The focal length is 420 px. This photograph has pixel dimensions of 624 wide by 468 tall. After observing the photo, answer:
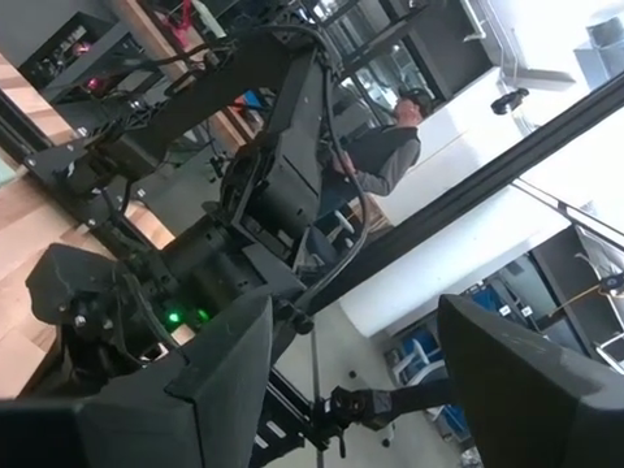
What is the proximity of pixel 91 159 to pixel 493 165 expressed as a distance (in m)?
0.580

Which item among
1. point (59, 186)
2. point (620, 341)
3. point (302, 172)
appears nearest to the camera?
point (302, 172)

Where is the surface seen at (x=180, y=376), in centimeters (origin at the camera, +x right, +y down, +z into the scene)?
(-2.0, 2.2, 6.4)

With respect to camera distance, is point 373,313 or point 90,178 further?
point 373,313

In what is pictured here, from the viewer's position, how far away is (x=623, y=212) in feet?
10.739

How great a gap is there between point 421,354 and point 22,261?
3455 mm

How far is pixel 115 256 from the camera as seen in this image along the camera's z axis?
64.5cm

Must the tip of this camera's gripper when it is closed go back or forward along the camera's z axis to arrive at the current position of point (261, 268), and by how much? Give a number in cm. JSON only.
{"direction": "forward", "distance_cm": 17.9}

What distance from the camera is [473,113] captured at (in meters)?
4.176

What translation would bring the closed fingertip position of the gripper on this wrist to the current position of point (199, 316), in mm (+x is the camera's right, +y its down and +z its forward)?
(-90, 37, 183)

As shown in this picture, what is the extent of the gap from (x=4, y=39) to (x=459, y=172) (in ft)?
12.143

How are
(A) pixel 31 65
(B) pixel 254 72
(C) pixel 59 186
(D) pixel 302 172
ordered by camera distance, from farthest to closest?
(A) pixel 31 65
(C) pixel 59 186
(B) pixel 254 72
(D) pixel 302 172

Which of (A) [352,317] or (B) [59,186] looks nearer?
(B) [59,186]

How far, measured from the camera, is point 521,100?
156.48 inches

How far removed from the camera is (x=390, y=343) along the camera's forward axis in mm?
4915

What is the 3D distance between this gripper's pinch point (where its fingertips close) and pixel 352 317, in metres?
4.638

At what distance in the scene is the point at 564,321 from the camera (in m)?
4.324

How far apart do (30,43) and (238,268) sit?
279.7cm

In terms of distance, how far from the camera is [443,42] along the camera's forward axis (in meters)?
4.209

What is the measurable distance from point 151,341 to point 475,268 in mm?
4467

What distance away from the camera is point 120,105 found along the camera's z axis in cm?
268.5

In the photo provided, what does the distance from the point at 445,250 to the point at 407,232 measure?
3.930 m

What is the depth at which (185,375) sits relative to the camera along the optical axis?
6.5cm

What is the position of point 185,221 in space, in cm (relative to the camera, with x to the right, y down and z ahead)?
(-84.8, -8.2, 284.6)

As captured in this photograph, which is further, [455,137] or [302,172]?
[455,137]

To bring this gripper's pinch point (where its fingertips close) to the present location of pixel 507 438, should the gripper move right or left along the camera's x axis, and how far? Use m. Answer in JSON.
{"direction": "right", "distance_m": 0.022}

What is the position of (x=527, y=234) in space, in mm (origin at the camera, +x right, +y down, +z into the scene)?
(2200, 8, 4231)
